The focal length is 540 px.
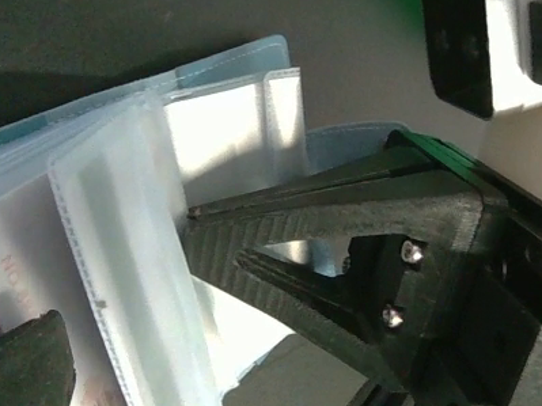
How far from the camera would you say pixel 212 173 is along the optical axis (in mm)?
152

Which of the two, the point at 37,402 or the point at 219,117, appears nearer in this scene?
the point at 37,402

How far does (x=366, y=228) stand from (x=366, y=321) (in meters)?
0.036

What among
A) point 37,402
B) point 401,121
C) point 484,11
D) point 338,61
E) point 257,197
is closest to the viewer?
point 37,402

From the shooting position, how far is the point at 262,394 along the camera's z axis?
0.207 meters

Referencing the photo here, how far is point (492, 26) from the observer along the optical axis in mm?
129

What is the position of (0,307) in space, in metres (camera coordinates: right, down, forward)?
(-0.049, 0.019, 0.102)

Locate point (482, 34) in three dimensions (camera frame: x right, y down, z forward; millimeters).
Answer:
(55, -44, 131)

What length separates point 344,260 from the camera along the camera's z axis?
0.588 feet

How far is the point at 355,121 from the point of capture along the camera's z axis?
26.2 centimetres

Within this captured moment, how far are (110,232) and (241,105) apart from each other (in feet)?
0.172

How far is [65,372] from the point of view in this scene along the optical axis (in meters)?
0.099

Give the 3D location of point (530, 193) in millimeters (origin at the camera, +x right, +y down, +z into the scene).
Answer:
(75, -3, 149)

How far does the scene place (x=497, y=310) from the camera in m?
0.135

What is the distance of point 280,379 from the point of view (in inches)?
8.53

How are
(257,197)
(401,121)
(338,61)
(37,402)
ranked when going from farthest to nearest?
(401,121) > (338,61) > (257,197) > (37,402)

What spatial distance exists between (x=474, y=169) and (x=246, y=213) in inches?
2.76

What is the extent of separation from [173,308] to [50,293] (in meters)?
0.039

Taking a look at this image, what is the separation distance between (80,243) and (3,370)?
0.106ft

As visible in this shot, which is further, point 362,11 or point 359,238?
point 362,11

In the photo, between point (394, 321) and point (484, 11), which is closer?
point (484, 11)

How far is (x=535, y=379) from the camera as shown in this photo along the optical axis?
5.06 inches

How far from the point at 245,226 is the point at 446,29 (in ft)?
0.261
